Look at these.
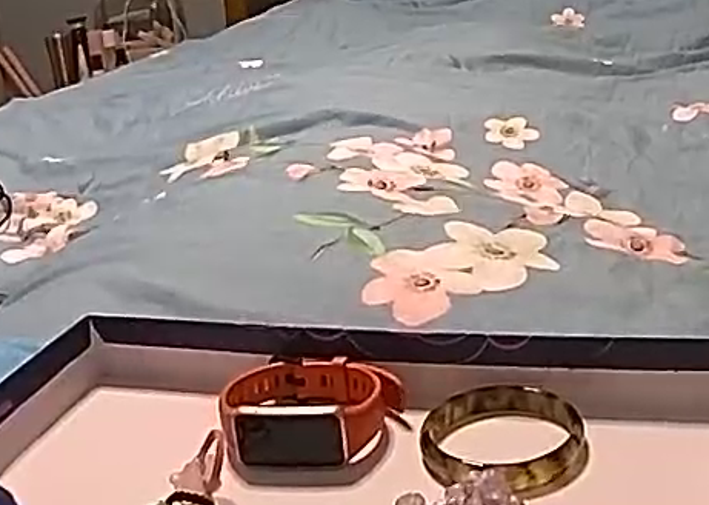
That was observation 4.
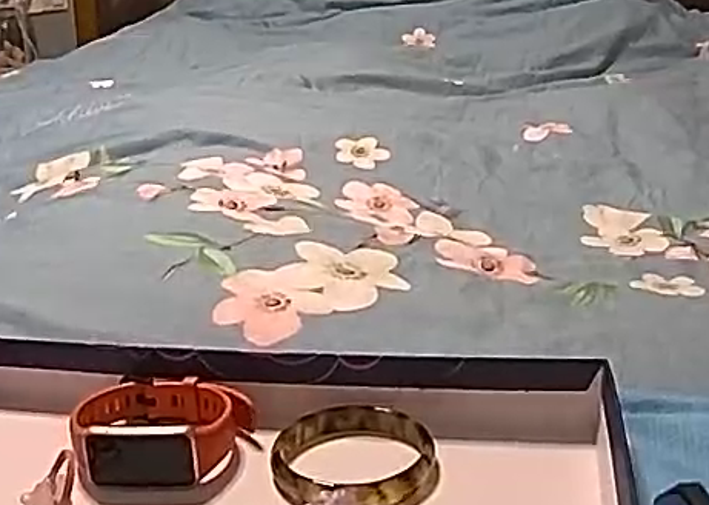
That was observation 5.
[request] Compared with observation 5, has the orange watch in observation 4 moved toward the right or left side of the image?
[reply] right
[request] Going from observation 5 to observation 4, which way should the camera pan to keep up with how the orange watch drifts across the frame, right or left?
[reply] right
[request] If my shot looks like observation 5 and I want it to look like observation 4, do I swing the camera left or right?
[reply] left
